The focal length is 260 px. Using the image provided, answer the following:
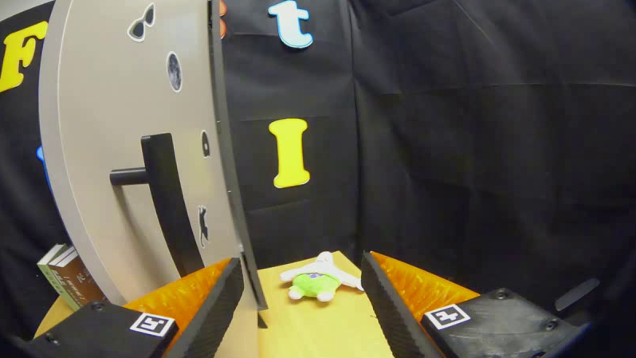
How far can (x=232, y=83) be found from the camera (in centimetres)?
82.6

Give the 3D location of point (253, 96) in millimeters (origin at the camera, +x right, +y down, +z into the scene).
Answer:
(-231, -335, 870)

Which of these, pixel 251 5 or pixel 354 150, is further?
pixel 354 150

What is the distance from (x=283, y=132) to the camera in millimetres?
945

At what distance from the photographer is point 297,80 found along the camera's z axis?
92.6cm

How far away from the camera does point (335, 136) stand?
1050 millimetres

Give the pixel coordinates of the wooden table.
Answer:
(323,348)

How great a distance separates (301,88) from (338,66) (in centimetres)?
20.3

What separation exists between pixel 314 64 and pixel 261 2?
0.375 meters

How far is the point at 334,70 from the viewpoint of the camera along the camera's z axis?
0.978m

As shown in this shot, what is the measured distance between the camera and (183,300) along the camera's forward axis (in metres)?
0.092

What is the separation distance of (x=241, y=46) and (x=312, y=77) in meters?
0.312

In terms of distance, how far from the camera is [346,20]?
3.093ft

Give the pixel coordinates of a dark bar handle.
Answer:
(167, 204)

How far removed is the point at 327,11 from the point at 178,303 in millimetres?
1202

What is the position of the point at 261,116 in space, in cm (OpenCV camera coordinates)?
(-20.2, -25.6, 90.3)

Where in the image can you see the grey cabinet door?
(123,116)

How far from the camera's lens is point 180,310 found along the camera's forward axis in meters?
0.084
